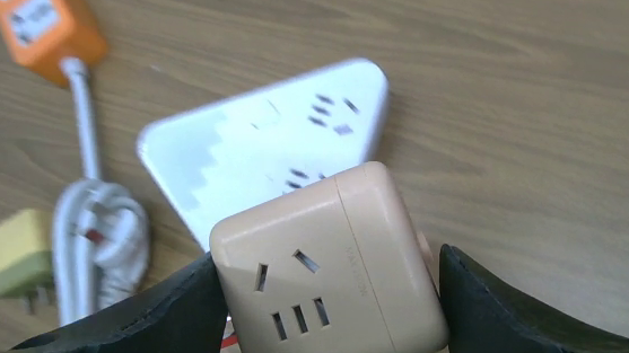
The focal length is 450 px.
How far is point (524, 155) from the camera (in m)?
0.24
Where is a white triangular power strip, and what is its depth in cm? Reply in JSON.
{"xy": [226, 157], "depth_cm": 22.8}
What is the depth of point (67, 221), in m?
0.24
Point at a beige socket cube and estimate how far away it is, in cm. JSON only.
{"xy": [331, 296], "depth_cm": 12.3}
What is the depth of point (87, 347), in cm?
7.1
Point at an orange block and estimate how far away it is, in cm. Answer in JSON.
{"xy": [47, 23], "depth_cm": 29.8}
